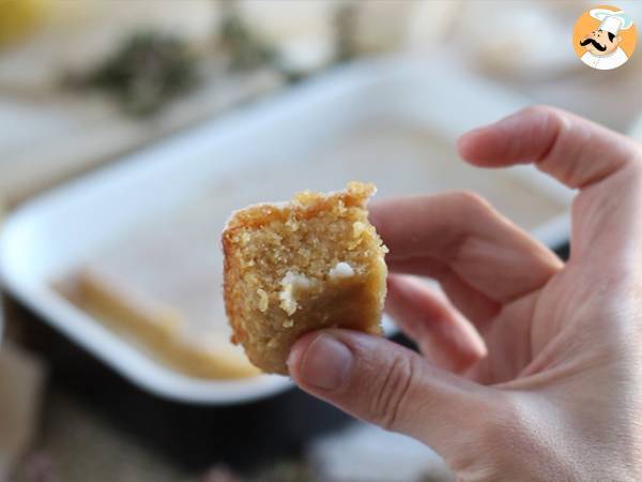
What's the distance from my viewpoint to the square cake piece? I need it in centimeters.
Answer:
31.8 centimetres.
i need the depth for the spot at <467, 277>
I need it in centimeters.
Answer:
41.0 centimetres.
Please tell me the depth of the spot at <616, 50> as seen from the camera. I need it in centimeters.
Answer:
36.6 centimetres.
